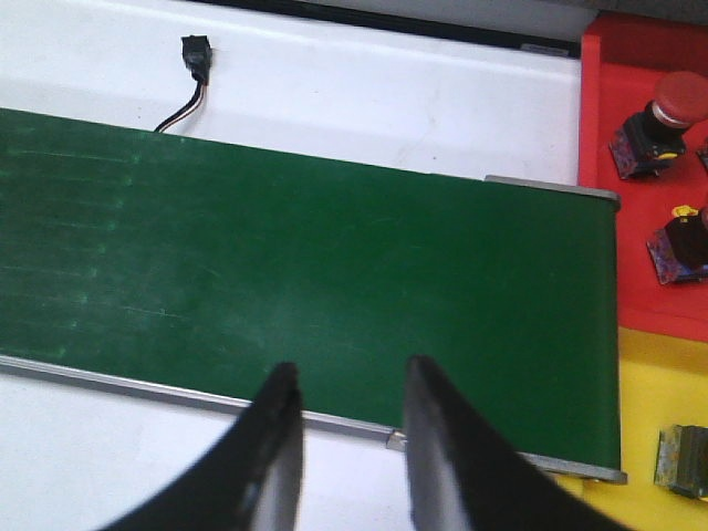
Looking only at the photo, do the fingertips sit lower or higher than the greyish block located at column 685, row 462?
higher

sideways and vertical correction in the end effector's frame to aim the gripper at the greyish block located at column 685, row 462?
right: 0.175 meters; down: 0.137 meters

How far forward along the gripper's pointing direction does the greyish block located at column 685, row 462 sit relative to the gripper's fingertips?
roughly 0.139 meters

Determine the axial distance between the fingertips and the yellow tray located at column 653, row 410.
roughly 0.182 meters

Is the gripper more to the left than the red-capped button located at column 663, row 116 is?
yes

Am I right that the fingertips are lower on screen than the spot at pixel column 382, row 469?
no

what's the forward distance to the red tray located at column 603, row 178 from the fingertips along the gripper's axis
roughly 0.294 meters

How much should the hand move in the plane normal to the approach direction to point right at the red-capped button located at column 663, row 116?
right: 0.189 meters; up: 0.031 meters

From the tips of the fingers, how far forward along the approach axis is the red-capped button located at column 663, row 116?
roughly 0.252 meters

